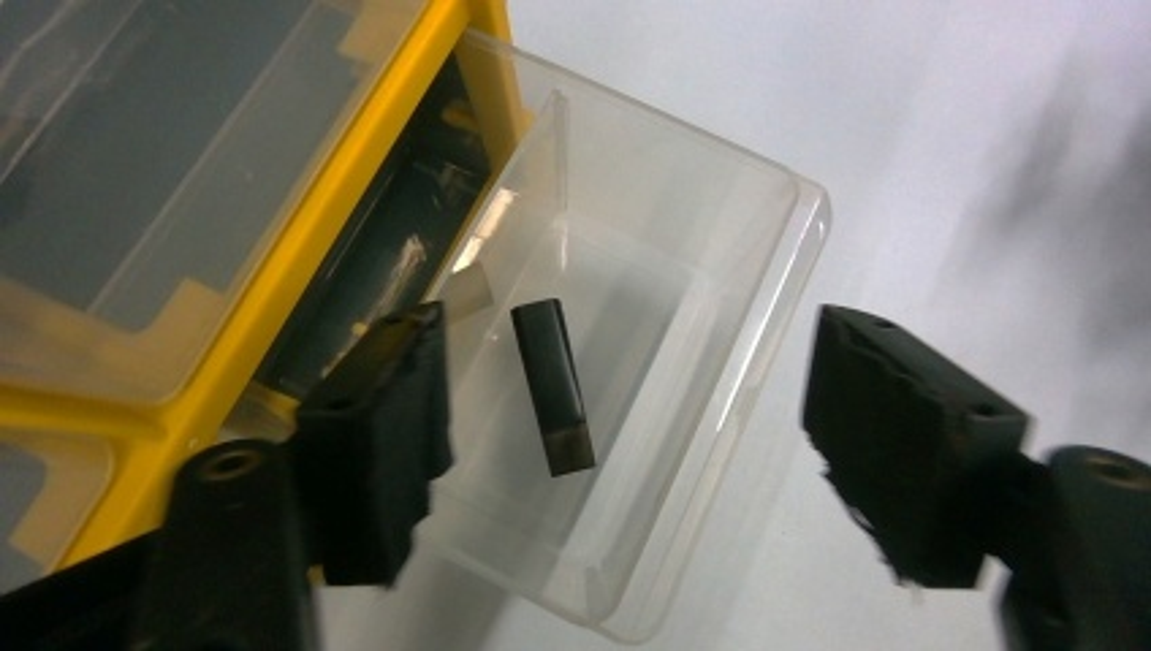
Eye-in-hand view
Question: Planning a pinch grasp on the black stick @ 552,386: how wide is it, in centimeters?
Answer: 1.6 centimeters

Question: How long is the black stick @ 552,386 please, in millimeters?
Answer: 59 millimeters

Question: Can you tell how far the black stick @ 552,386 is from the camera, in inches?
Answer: 8.0 inches

